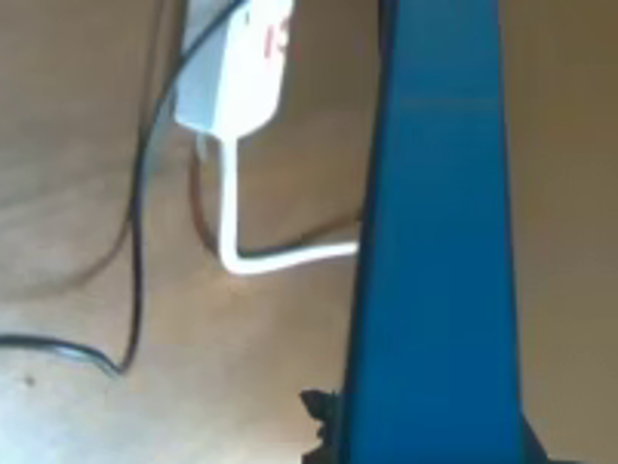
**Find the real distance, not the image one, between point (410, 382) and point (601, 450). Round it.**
32 in.

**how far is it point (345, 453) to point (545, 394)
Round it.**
32 in.

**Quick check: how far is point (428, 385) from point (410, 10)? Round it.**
2 in.

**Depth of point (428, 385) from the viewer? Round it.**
3 in.

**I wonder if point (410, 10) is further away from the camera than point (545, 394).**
Nope.

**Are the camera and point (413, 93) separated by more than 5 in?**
Nope.

